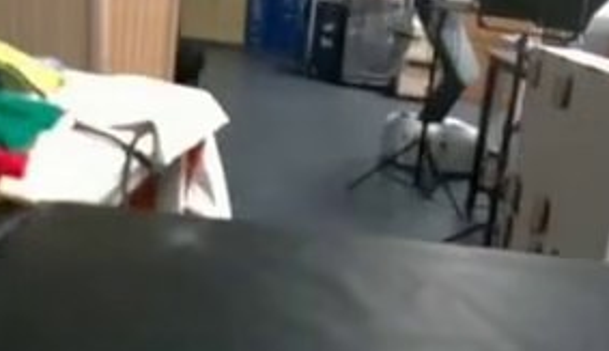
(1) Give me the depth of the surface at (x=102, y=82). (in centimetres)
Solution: About 108.7 cm
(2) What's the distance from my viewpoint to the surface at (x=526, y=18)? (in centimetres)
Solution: About 213.6 cm
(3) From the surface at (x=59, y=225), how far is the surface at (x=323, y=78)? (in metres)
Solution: About 6.280 m
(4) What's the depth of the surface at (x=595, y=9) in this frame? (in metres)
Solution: About 3.138 m
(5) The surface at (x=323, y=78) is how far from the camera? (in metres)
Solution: About 6.761 m
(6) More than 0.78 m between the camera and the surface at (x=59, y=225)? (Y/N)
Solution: N
